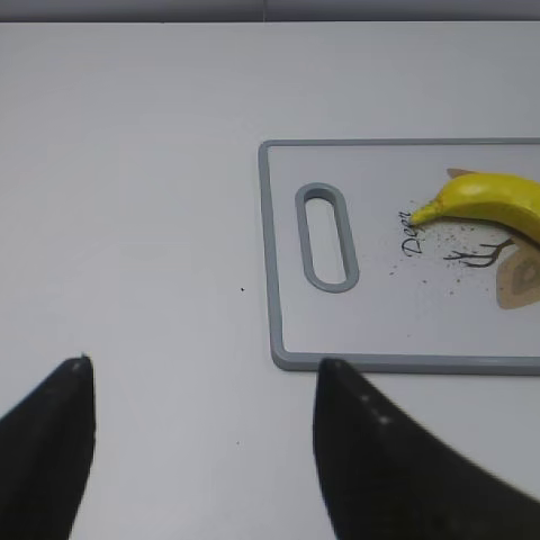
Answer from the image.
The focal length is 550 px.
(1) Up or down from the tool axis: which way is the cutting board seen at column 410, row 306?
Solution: down
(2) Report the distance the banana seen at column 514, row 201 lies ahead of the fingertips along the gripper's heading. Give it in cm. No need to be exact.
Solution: approximately 30 centimetres
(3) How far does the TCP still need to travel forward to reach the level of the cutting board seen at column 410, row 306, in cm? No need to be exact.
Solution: approximately 25 centimetres
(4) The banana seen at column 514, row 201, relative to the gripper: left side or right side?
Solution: right
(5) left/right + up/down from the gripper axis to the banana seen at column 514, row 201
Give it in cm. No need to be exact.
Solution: 23 centimetres right, 4 centimetres down
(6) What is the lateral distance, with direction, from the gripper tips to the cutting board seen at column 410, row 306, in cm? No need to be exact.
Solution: 15 centimetres right
